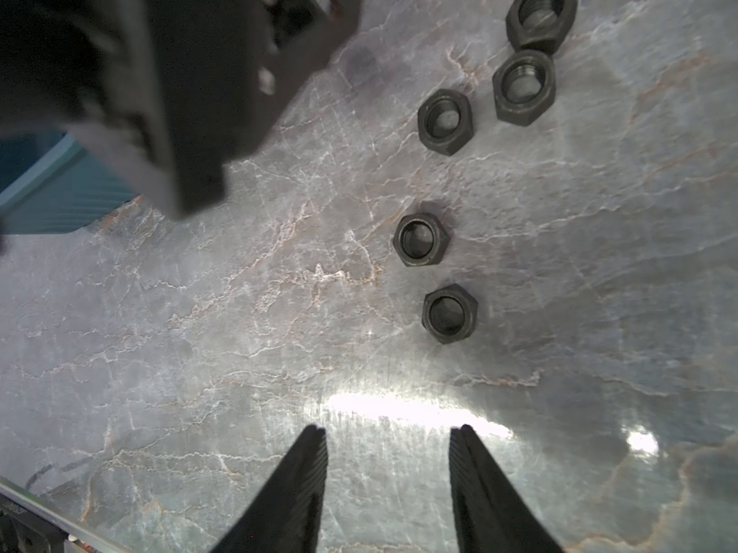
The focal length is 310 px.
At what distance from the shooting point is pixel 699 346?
9.7 cm

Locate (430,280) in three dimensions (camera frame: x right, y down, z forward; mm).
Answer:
(28, 2, 137)

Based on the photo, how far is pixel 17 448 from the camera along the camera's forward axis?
35.0cm

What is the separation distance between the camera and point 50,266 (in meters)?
0.299

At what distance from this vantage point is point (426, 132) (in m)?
0.124

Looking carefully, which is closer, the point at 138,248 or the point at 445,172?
the point at 445,172

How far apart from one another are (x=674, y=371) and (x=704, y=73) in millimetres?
91

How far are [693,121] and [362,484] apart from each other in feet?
0.627

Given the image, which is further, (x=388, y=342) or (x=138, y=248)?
(x=138, y=248)

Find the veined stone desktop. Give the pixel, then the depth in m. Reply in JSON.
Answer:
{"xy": [611, 286], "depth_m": 0.107}

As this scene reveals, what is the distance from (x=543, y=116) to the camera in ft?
0.376

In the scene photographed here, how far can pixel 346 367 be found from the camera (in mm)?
159

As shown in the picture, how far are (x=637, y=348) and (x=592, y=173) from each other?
6.0 centimetres

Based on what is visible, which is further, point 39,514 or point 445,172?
point 39,514

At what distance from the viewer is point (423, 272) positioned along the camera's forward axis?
13.9 centimetres

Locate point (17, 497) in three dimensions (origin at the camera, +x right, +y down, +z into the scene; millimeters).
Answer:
(-372, 218, 351)

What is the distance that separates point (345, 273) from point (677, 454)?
0.141 metres

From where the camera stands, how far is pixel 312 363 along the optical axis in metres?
0.168
